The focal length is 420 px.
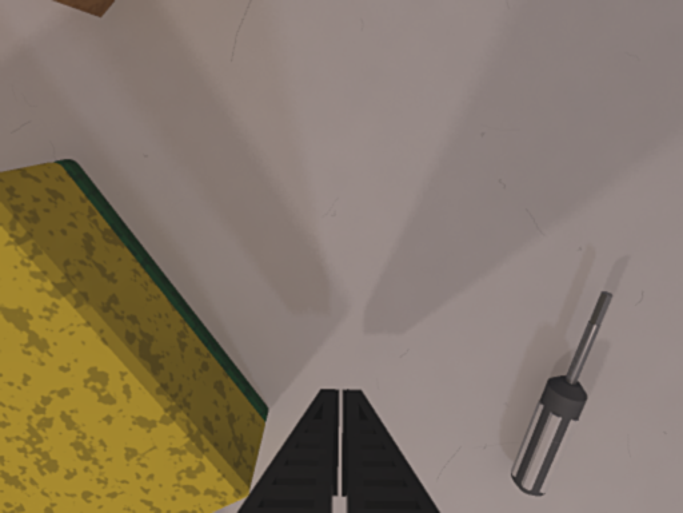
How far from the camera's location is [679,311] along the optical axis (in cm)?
13.1

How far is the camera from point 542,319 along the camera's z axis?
132mm

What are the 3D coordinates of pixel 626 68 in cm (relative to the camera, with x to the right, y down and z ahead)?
(7.3, -4.8, 10.7)

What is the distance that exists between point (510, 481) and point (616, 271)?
0.284ft

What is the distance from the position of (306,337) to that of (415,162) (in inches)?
2.52

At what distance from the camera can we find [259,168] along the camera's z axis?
0.382 feet

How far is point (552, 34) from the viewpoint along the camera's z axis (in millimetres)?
105

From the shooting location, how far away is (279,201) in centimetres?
11.9

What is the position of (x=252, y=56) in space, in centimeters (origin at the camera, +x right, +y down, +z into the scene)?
(-2.3, -5.1, 10.7)

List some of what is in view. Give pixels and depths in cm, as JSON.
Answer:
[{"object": "screwdriver", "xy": [556, 416], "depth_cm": 13.1}, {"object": "sponge", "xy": [108, 366], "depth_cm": 9.8}]

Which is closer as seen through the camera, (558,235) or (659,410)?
(558,235)

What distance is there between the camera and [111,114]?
112mm

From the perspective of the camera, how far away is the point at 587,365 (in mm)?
138

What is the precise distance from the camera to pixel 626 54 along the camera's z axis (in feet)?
0.349

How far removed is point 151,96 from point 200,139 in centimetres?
1.6

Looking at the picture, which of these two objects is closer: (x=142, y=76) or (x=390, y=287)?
(x=142, y=76)

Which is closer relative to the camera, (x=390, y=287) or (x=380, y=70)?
(x=380, y=70)

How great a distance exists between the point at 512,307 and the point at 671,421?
76 mm
